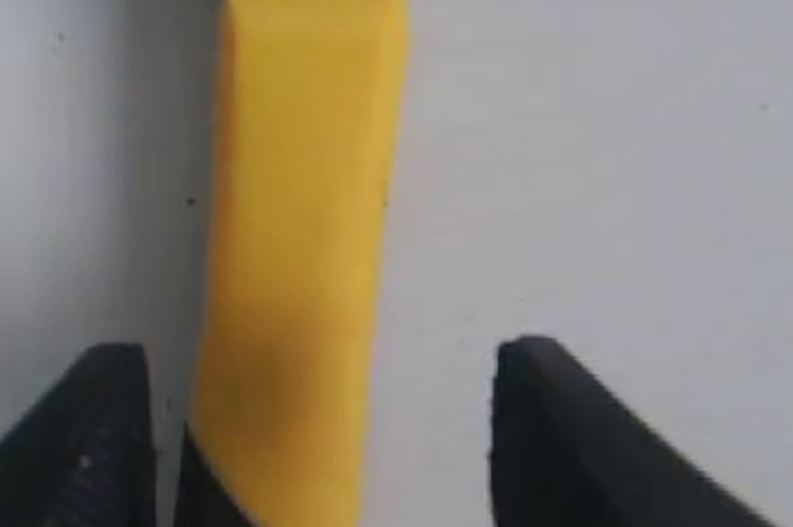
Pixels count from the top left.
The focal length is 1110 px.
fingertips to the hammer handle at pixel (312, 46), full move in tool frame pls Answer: 0.1 centimeters left; 3.3 centimeters up; 3.4 centimeters forward
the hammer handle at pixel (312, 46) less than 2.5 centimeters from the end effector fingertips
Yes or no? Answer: no
